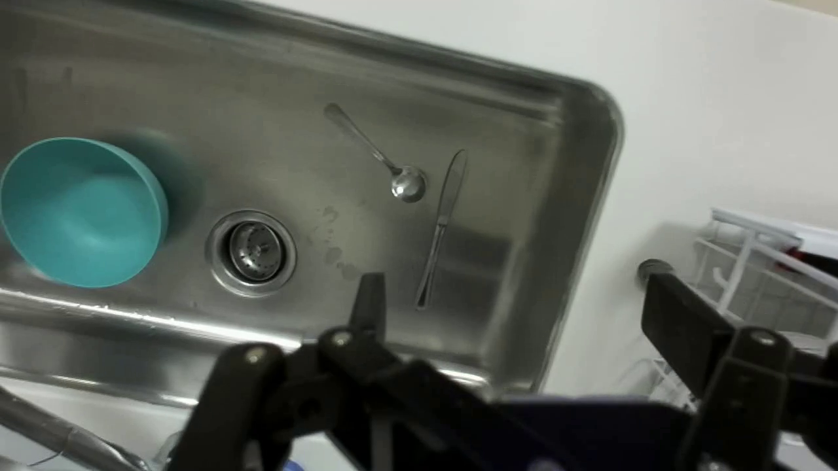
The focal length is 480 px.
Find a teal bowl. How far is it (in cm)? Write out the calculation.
Location: (82, 197)
Endpoints: (84, 139), (84, 286)
Apparent size = 286 - 139 = 147 px
Physical size: about 17.4 cm
Distance from the camera = focal length * physical size / apparent size = 480 * 17.4 / 147 = 56.8 cm
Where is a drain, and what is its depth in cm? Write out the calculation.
Location: (251, 250)
Endpoints: (210, 233), (291, 274)
Apparent size = sqrt((291 - 210)^2 + (274 - 233)^2) = 91 px
Physical size: about 11.5 cm
Distance from the camera = focal length * physical size / apparent size = 480 * 11.5 / 91 = 60.7 cm
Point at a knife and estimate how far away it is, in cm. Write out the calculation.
Location: (455, 174)
Endpoints: (418, 309), (461, 149)
Apparent size = sqrt((461 - 418)^2 + (309 - 149)^2) = 166 px
Physical size: about 22.0 cm
Distance from the camera = focal length * physical size / apparent size = 480 * 22.0 / 166 = 63.6 cm
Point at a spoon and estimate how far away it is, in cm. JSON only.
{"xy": [406, 175], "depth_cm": 59.6}
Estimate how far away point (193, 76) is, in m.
0.56
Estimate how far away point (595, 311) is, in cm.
49.4
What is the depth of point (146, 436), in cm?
60.3
